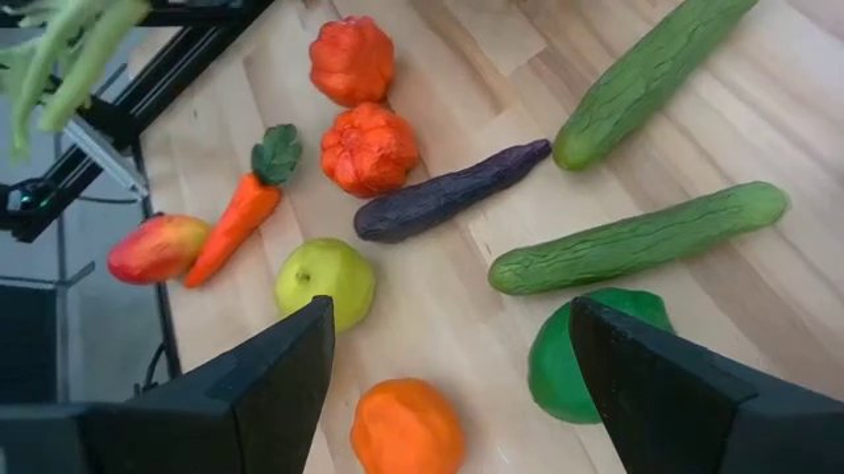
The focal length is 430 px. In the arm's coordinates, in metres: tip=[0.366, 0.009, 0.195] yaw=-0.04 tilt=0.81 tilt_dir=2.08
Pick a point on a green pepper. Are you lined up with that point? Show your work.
Green pepper: pixel (555, 377)
Where the gripper would land, going straight down: (584, 350)
Gap right in the image ~ -0.009 m
Gap up in the image ~ -0.016 m
Image right, in the arm's axes = (cos(yaw), sin(yaw)) = (cos(-0.04), sin(-0.04)) = (0.999, -0.040)
Image up, in the arm's axes = (-sin(yaw), cos(yaw)) = (0.040, 0.999)
Move = gap right * image right + gap up * image up = -0.009 * (0.999, -0.040) + (-0.016) * (0.040, 0.999) = (-0.010, -0.016) m
New position = tip + move = (0.366, 0.009) + (-0.010, -0.016) = (0.356, -0.007) m
Distance to move = sqrt((-0.010)**2 + (-0.016)**2) = 0.019 m
Lined up (within 0.02 m)? 0.019 < 0.02, so yes
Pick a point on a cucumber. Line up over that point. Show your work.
Cucumber: pixel (623, 248)
Where the gripper would land, going straight down: (584, 350)
Gap right in the image ~ 0.033 m
Gap up in the image ~ 0.058 m
Image right, in the arm's axes = (cos(yaw), sin(yaw)) = (cos(-0.04), sin(-0.04)) = (0.999, -0.040)
Image up, in the arm's axes = (-sin(yaw), cos(yaw)) = (0.040, 0.999)
Move = gap right * image right + gap up * image up = 0.033 * (0.999, -0.040) + 0.058 * (0.040, 0.999) = (0.035, 0.057) m
New position = tip + move = (0.366, 0.009) + (0.035, 0.057) = (0.401, 0.066) m
Distance to move = sqrt(0.035**2 + 0.057**2) = 0.067 m
Lined up to begin with (within 0.02 m)? 0.067 >= 0.02, so no
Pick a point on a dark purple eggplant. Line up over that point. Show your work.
Dark purple eggplant: pixel (400, 215)
Where the gripper would land, going straight down: (584, 350)
Gap right in the image ~ -0.121 m
Gap up in the image ~ 0.105 m
Image right, in the arm's axes = (cos(yaw), sin(yaw)) = (cos(-0.04), sin(-0.04)) = (0.999, -0.040)
Image up, in the arm's axes = (-sin(yaw), cos(yaw)) = (0.040, 0.999)
Move = gap right * image right + gap up * image up = -0.121 * (0.999, -0.040) + 0.105 * (0.040, 0.999) = (-0.117, 0.110) m
New position = tip + move = (0.366, 0.009) + (-0.117, 0.110) = (0.249, 0.119) m
Distance to move = sqrt((-0.117)**2 + 0.110**2) = 0.161 m
Lined up to begin with (within 0.02 m)? 0.161 >= 0.02, so no
